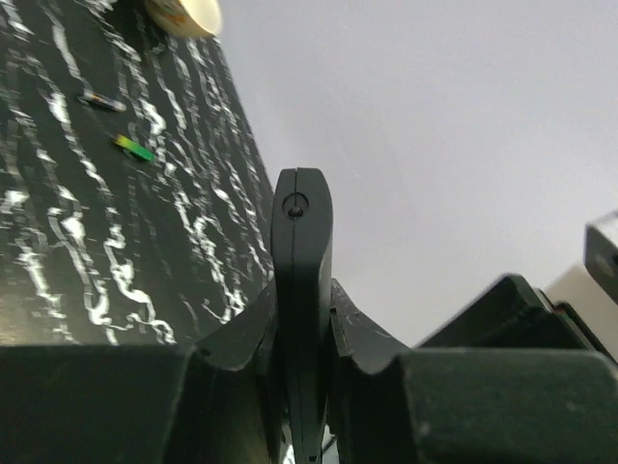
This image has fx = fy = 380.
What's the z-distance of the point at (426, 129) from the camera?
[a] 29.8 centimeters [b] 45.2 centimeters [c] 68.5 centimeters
c
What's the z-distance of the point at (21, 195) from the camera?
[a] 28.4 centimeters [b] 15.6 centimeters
a
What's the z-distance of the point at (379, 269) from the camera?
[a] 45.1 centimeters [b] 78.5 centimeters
b
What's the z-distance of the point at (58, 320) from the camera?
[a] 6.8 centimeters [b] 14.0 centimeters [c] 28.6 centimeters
c
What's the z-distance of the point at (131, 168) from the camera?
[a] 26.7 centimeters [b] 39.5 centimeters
b
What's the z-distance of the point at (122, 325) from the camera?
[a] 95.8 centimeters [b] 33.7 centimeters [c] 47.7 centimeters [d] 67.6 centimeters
b
